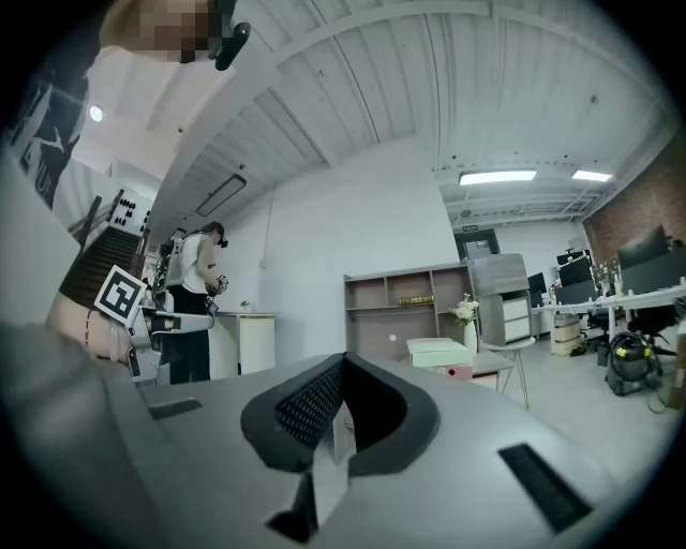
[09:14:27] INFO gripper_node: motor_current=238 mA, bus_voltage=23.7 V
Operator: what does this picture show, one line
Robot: A wide fisheye view from a gripper camera of an office-like workspace with shelves, desks and a person standing on the left.
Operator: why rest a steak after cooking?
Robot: So the juices redistribute and it stays moist.
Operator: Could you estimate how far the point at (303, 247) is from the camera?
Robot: 1.62 m or so.
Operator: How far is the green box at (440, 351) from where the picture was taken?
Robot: It's about 0.56 m away.
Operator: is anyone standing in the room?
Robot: Yes, on the left side.
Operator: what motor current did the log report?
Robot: The log reported a motor current of 238 mA.
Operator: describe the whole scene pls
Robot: A fisheye view of a bright indoor workspace with a white ribbed ceiling and a brick wall on the right. A person in dark trousers stands on the left near a square black-and-white marker, and a low shelving unit sits against the wall in the middle. Desks with monitors line the right side, and black and grey gripper parts fill the foreground.
